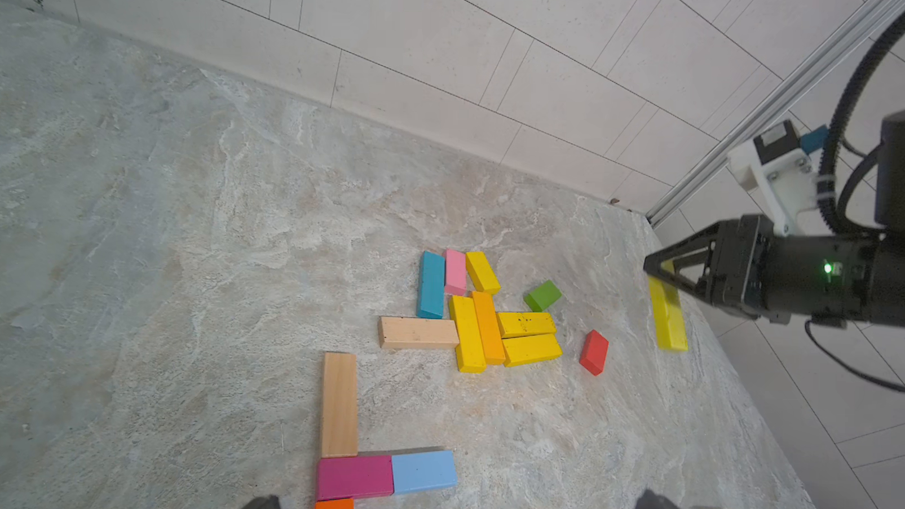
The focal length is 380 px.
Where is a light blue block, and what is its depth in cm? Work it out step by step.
Pixel: (425, 471)
Edges: (393, 474), (455, 468)
Size in the image = sqrt((455 - 393)^2 + (474 - 468)^2) = 62 px
True size ≈ 5.5 cm
Distance from the camera = focal length * true size / size in the image = 380 * 5.5 / 62 = 33.7 cm
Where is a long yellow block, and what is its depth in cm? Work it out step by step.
Pixel: (462, 307)
Edges: (460, 296), (473, 372)
Size in the image = sqrt((473 - 460)^2 + (372 - 296)^2) = 77 px
True size ≈ 8.9 cm
Distance from the camera = focal length * true size / size in the image = 380 * 8.9 / 77 = 43.9 cm
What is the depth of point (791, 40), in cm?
65.0
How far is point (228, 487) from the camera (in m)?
0.266
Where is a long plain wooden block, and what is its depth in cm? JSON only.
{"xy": [338, 375], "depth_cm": 33.4}
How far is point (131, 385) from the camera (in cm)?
27.2
